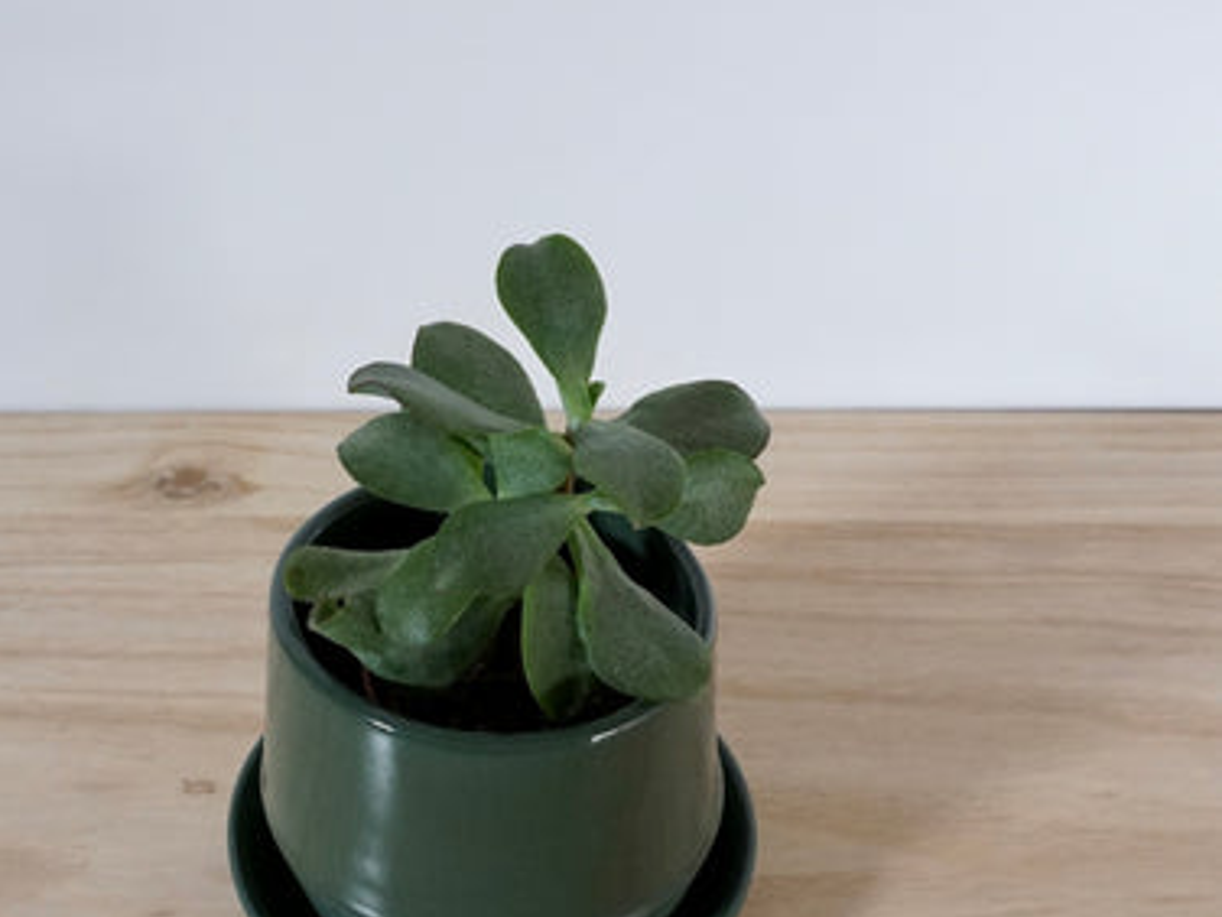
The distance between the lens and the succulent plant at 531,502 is 57.9 centimetres.
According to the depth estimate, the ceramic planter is 60.1 centimetres from the camera.
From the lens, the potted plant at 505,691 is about 64.0 centimetres away.
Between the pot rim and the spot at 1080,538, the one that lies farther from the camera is the spot at 1080,538.
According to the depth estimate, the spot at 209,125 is 79.5 centimetres from the camera.
